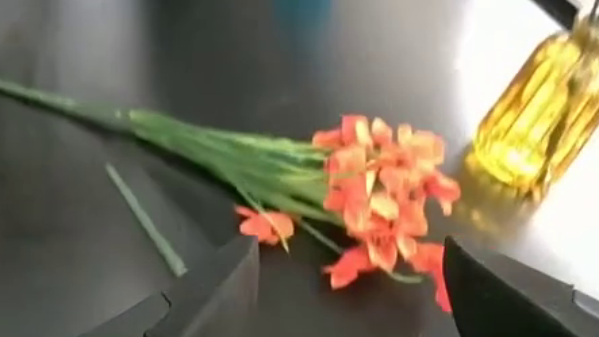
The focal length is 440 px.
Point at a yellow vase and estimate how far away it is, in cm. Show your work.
Position in the image: (541, 121)
Endpoints: (519, 72), (595, 128)
Apparent size = √((595 - 519)² + (128 - 72)²) = 94 px
Real size ≈ 5.4 cm
Distance from the camera = focal length × real size / apparent size = 440 × 5.4 / 94 = 25.3 cm
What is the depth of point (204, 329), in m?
0.07
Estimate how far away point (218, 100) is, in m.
0.31
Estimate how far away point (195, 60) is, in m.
0.34
